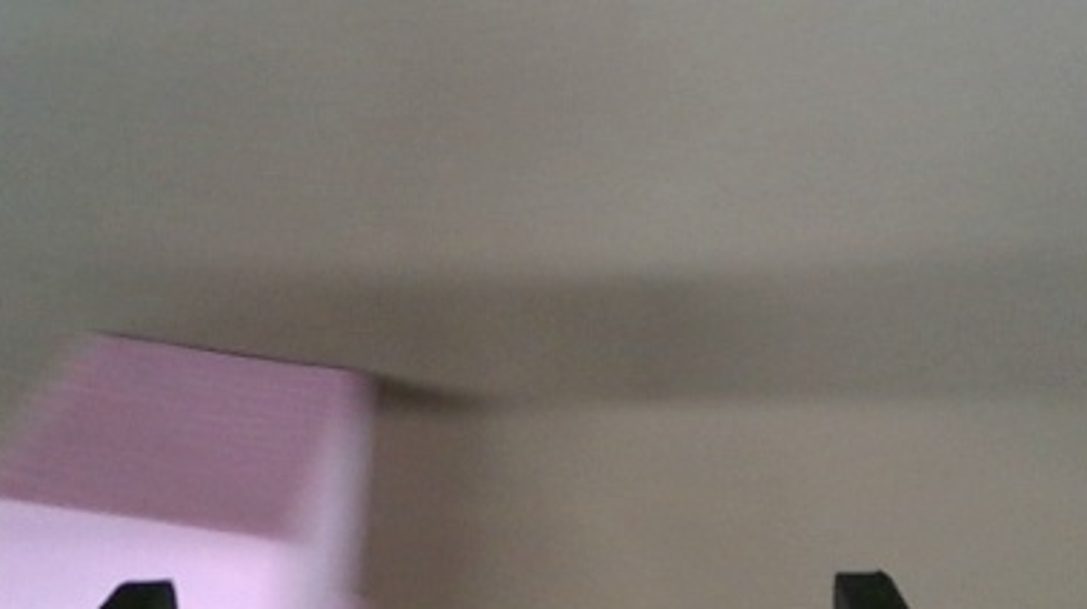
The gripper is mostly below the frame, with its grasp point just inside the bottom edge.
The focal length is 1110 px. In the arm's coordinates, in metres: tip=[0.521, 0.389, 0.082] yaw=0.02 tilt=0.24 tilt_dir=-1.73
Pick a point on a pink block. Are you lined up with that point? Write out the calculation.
Pink block: pixel (207, 470)
Spot straight below the gripper: (547, 326)
Error right in the image ≈ -0.062 m
Error up in the image ≈ -0.011 m
Image right, in the arm's axes = (cos(yaw), sin(yaw)) = (cos(0.02), sin(0.02)) = (1.000, 0.020)
Image up, in the arm's axes = (-sin(yaw), cos(yaw)) = (-0.020, 1.000)
Move = error right * image right + error up * image up = -0.062 * (1.000, 0.020) + (-0.011) * (-0.020, 1.000) = (-0.062, -0.012) m
Goal = tip + move = (0.521, 0.389) + (-0.062, -0.012) = (0.459, 0.377) m
Length of the move = sqrt((-0.062)^2 + (-0.012)^2) = 0.063 m
Lined up (within 0.02 m)? 0.063 >= 0.02, so no
